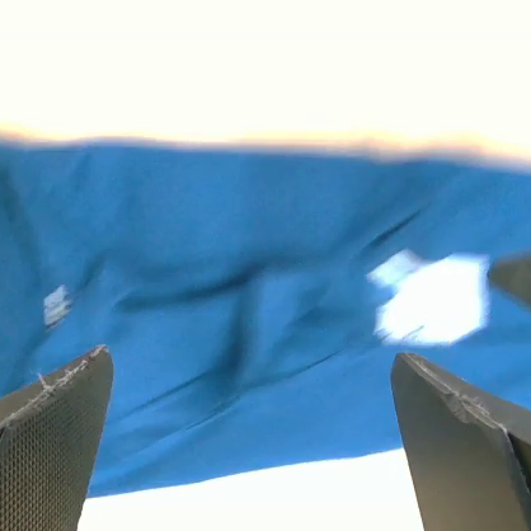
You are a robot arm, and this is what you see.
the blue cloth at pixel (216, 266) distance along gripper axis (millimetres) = 143
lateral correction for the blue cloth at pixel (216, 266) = left
